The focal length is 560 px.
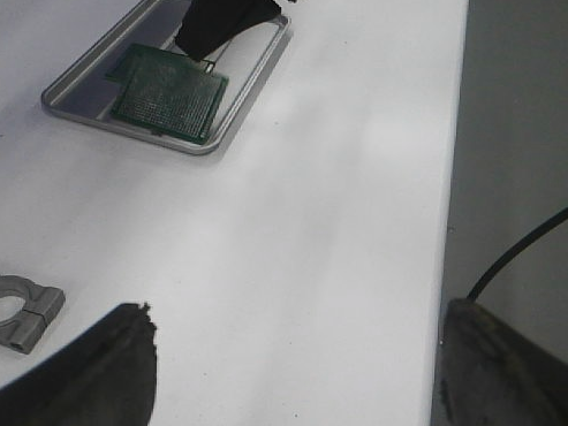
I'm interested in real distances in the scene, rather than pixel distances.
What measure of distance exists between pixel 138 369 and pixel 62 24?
520 millimetres

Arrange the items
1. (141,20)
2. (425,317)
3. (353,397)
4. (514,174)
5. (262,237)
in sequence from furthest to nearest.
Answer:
(514,174)
(141,20)
(262,237)
(425,317)
(353,397)

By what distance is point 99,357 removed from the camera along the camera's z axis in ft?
0.294

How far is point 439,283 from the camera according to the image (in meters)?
0.378

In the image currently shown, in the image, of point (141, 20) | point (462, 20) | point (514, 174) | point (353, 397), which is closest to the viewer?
point (353, 397)

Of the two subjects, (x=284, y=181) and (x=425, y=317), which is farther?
(x=284, y=181)

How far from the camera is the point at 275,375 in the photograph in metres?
0.317

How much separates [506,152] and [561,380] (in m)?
1.834

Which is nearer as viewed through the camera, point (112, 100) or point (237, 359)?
point (237, 359)

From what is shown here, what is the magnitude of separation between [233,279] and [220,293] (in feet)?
0.043

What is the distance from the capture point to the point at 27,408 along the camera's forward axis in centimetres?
7.4

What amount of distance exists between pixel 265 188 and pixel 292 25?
0.248 metres

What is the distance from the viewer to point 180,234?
381 millimetres

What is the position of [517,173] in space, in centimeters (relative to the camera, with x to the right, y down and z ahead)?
(71.2, -12.1, 171.6)

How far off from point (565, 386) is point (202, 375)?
25.7cm

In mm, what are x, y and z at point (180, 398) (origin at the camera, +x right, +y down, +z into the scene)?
(-55, 99, 303)

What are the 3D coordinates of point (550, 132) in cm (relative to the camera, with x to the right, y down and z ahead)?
(88.1, -26.5, 186.6)

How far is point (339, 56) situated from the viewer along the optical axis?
55.9cm

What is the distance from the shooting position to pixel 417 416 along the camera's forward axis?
310 mm

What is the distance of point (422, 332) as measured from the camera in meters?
0.347

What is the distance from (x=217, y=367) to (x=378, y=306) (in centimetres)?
10.8

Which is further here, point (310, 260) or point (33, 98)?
point (33, 98)

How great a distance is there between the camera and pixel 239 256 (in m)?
0.373
